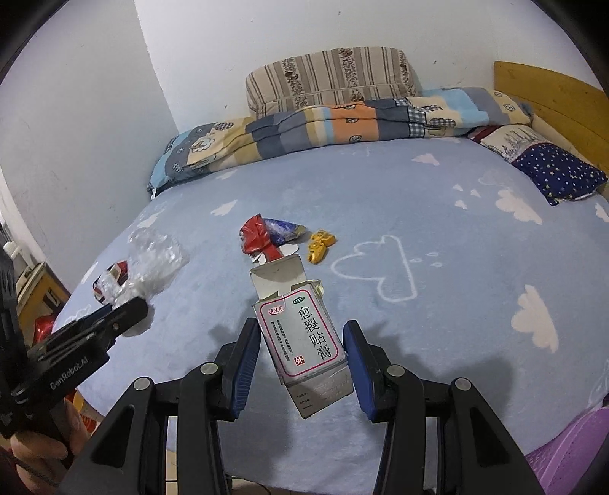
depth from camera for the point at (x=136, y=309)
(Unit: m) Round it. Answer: 0.15 m
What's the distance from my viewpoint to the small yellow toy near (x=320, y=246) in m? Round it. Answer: 0.35 m
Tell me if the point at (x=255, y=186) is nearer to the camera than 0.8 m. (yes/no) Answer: yes
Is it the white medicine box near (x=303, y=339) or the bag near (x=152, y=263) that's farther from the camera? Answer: the bag
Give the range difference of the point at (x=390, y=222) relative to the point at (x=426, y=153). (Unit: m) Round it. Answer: -0.21 m
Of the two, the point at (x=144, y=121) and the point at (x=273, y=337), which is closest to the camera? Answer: the point at (x=273, y=337)
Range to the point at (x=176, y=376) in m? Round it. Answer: 0.25 m
